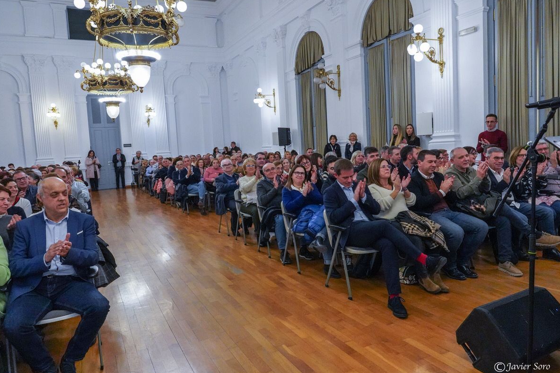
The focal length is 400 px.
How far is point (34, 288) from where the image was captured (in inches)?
97.4

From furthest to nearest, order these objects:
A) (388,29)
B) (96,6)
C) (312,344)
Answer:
(388,29) → (96,6) → (312,344)

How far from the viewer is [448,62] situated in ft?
22.6

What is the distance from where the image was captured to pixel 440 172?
16.0 feet

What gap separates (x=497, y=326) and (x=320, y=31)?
30.8 ft

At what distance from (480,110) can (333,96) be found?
4.18 meters

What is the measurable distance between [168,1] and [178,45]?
10603 millimetres

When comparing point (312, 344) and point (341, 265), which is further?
point (341, 265)

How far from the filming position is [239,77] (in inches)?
620

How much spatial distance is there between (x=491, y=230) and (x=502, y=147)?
266cm

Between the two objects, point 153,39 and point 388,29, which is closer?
point 153,39

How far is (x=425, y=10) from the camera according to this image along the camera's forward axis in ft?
23.9

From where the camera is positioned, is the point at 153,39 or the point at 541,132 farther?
the point at 153,39

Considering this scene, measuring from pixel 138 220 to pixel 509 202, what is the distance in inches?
254

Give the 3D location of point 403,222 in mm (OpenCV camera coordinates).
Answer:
(1106, 327, 3618)

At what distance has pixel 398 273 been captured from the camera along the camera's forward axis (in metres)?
3.30

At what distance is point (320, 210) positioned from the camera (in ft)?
13.8

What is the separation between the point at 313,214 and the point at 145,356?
2.12m

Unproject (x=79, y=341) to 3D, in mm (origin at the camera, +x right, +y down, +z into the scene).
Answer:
(-1216, 939, 2428)

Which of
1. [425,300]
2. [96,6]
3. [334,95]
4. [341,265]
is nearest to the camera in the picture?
[425,300]

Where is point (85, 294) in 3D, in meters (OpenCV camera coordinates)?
(-1.22, 0.68, 2.52)

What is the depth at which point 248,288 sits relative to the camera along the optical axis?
3.87 meters

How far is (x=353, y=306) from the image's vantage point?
330cm
